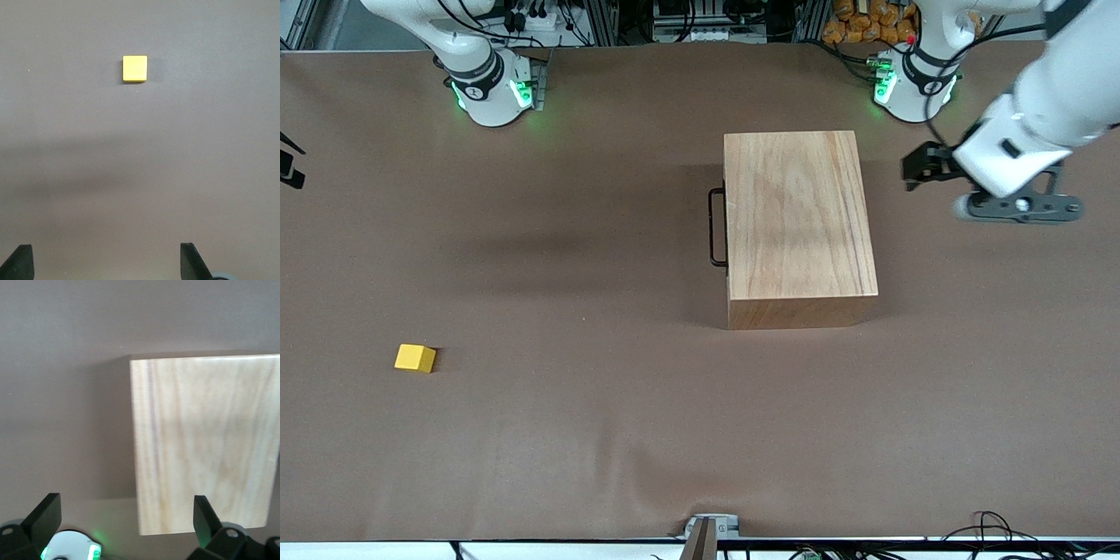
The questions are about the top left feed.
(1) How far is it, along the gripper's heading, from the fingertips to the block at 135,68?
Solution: ~393 millimeters
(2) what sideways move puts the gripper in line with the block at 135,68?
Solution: 39 millimeters right
